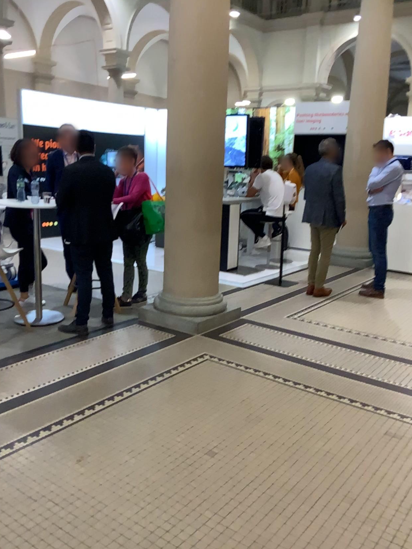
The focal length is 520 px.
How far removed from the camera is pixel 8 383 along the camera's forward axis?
3485mm

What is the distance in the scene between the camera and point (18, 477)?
8.15ft

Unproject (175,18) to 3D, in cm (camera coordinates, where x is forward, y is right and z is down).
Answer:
(439, -26, -214)

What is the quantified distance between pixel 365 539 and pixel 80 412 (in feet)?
5.60

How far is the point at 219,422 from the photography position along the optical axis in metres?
3.07

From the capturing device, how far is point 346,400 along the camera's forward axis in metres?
3.44

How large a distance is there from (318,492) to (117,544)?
3.15 feet

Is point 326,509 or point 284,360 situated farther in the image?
point 284,360

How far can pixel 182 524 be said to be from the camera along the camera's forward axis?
7.24ft

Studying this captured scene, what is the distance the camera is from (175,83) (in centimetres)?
449

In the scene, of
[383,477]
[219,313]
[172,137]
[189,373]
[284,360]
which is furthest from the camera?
[219,313]

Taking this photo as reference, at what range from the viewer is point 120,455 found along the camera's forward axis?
2.69 m

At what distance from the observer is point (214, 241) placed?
481cm

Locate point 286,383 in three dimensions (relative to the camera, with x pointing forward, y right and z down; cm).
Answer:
(368, 56, 76)

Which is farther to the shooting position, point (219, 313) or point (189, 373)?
point (219, 313)

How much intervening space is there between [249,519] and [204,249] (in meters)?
2.82

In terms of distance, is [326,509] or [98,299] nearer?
[326,509]

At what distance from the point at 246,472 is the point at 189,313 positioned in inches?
89.9

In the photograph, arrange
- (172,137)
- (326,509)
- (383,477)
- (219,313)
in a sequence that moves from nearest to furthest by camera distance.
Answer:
(326,509)
(383,477)
(172,137)
(219,313)

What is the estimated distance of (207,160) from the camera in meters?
4.57

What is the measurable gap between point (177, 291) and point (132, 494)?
2584 mm

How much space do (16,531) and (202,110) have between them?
345 cm

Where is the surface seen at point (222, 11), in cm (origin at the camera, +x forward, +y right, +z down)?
(437, 13, -219)
